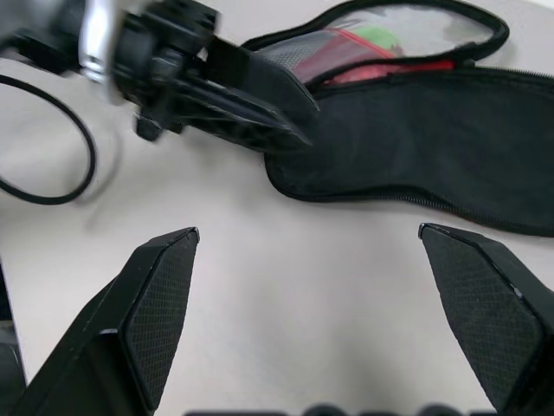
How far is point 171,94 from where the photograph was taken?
16.7 centimetres

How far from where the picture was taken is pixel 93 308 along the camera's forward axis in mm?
63

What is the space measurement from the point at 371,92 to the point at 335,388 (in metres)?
0.222

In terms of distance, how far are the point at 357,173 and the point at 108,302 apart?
191 mm

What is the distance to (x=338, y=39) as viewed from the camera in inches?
12.95

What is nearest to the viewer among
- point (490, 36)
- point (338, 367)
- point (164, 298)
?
point (164, 298)

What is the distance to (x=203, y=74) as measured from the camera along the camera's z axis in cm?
19.8

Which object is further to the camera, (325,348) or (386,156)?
(386,156)

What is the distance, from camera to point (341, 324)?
172mm

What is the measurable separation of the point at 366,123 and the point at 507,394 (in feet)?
0.715

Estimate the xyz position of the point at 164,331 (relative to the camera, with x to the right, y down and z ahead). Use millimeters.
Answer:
(-23, 27, 74)

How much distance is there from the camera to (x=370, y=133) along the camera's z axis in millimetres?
250

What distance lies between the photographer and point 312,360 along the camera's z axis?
16.5cm

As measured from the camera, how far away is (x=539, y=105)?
258 millimetres

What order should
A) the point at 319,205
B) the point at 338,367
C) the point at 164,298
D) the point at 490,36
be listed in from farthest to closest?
the point at 490,36, the point at 319,205, the point at 338,367, the point at 164,298

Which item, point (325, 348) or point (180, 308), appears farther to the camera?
point (325, 348)

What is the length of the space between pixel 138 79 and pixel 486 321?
16.8 cm

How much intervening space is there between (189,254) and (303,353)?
0.327ft

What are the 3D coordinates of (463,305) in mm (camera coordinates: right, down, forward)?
(45, 23, 80)

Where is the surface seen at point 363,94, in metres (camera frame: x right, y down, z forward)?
(0.074, -0.092, 0.277)

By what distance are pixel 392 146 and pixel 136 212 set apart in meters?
0.181

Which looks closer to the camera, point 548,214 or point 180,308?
point 180,308

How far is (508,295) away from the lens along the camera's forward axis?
0.065m
